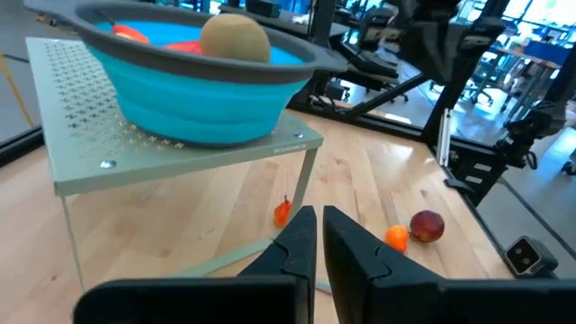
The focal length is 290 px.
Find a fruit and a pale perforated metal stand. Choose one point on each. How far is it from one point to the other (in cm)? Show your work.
Fruit: at (427, 221), depth ≈ 42.1 cm
Pale perforated metal stand: at (104, 154), depth ≈ 20.4 cm
Offset in the image plane ≈ 34.2 cm
Depth offset = 42.1 - 20.4 = 21.7 cm
Total distance = √(offset in the image plane² + depth offset²) = √(34.2² + 21.7²) = 40.5 cm
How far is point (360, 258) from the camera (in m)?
0.066
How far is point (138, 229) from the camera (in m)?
0.340
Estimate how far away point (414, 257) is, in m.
0.406
